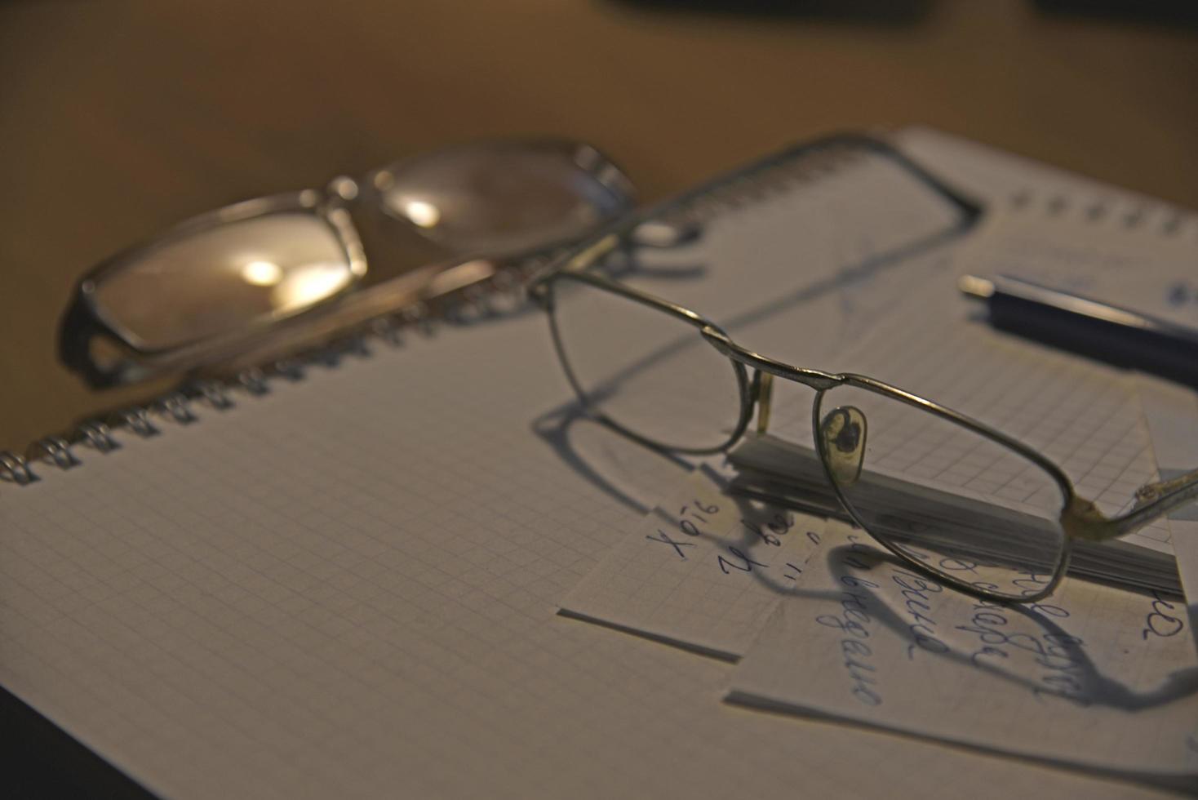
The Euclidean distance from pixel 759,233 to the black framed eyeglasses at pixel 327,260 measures 10.3 cm.
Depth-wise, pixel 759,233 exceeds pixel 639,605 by 12.9 cm.
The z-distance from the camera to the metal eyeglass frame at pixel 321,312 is 38.1 cm.
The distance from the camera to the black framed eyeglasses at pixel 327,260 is 39.0 cm.
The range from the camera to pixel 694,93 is 53.3 cm.
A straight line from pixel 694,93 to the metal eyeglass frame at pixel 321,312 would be 19.2 cm long.
